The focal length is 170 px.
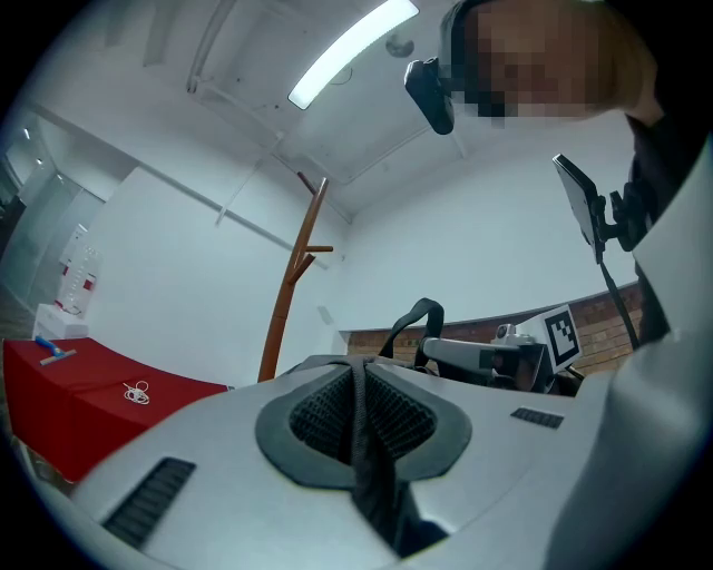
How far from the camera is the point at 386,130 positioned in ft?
4.790

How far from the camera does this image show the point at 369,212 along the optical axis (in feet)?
7.203

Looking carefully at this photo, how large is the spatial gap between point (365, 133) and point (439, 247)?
1.511m

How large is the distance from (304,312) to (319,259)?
627 mm

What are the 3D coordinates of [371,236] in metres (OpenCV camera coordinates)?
(0.164, -0.554, 1.964)

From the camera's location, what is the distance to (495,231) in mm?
993

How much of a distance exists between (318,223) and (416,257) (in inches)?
49.93

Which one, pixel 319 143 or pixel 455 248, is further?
pixel 319 143

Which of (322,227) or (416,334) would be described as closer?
(416,334)

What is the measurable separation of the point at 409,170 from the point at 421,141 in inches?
14.31

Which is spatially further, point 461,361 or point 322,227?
point 322,227

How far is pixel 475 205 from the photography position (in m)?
1.163

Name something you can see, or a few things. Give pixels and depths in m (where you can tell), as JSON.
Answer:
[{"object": "rack", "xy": [285, 294], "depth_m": 0.364}, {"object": "dark webbing strap", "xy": [365, 457]}]

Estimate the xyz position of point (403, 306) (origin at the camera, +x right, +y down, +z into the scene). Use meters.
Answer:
(0.374, 0.193, 1.338)

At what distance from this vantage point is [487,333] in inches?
37.05

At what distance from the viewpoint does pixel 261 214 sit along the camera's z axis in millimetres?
1477

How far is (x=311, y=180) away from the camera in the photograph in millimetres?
1957

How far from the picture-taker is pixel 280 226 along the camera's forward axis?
5.311 feet
